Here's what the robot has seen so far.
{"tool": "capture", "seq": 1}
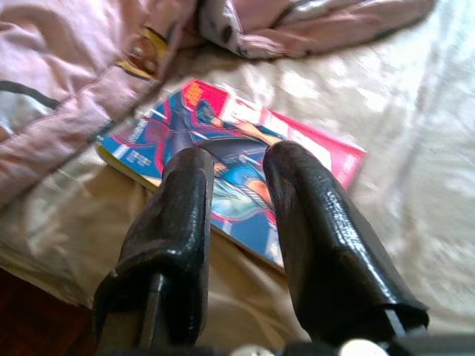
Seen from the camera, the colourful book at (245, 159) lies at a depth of 11 inches.
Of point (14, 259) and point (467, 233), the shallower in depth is point (467, 233).
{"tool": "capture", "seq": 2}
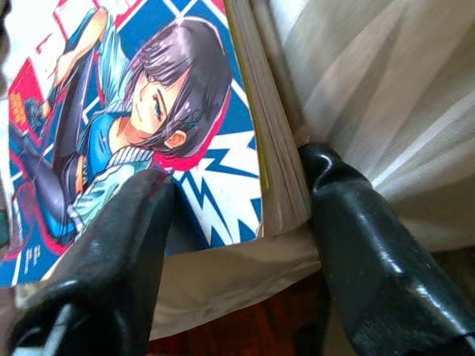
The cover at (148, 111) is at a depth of 4 inches.
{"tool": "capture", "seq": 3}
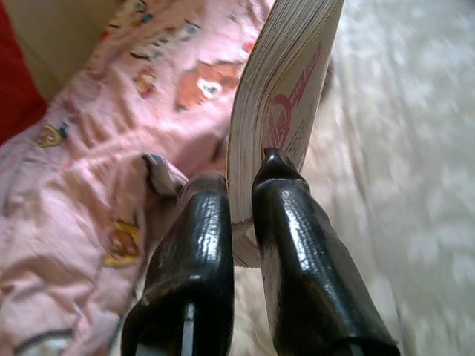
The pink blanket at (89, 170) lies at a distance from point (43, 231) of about 4 inches.
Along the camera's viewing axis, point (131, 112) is 24 inches out.
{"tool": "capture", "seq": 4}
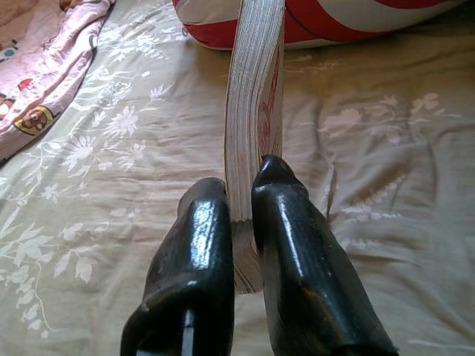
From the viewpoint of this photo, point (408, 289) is 12 inches away.
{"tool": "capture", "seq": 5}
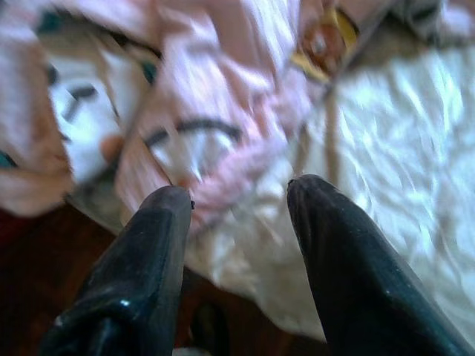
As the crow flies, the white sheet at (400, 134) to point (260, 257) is 7 inches.
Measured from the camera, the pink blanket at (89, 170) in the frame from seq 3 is 17 inches away.
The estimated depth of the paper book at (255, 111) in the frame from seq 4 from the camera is 3 inches.
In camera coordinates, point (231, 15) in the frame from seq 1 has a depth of 14 inches.
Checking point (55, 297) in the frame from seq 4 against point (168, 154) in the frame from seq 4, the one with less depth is point (55, 297) in the frame from seq 4.
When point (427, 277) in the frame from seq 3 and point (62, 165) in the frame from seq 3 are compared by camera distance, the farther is point (62, 165) in the frame from seq 3.
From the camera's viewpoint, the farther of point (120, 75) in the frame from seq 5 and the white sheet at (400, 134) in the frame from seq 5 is the white sheet at (400, 134) in the frame from seq 5.
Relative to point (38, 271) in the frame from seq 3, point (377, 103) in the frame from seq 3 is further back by 4 inches.
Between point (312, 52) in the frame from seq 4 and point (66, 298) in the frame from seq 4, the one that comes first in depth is point (66, 298) in the frame from seq 4.
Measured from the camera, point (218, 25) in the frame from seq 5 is 9 inches away.
